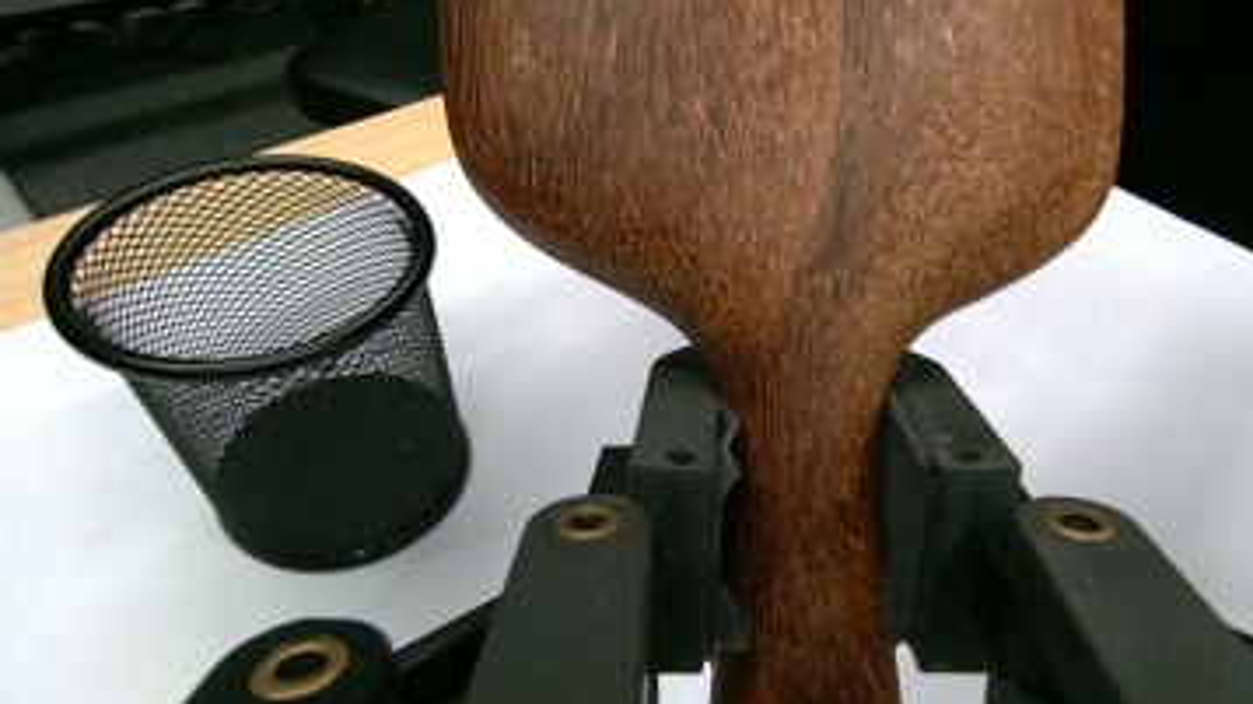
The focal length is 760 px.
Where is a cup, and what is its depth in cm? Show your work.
Location: (232, 281)
Opposite edges: (164, 179), (445, 514)
Apparent size = √((445 − 164)² + (514 − 179)²) = 437 px
Actual size ≈ 12.6 cm
Depth = focal length × actual size / apparent size = 760 × 12.6 / 437 = 21.9 cm
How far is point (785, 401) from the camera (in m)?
0.09
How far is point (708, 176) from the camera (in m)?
0.09
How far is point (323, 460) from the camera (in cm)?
20.9
